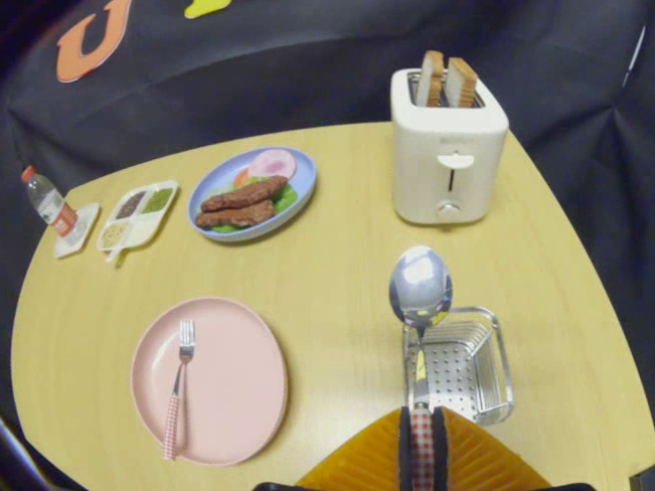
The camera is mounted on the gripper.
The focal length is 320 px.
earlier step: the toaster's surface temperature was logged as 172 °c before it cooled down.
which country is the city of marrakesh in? marrakesh is in morocco.
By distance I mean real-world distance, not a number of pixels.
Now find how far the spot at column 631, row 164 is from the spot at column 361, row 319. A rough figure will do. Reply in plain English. It comes to 31 in.
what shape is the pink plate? the pink plate is round.
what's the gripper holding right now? it's holding a spoon by its red and white checkered handle.
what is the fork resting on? the fork is resting on the pink plate.
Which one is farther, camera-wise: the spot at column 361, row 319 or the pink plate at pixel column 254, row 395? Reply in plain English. The spot at column 361, row 319, it's more distant.
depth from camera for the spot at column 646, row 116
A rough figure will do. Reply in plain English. 16 in, roughly.
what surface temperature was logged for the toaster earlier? it was logged as 172 °c.
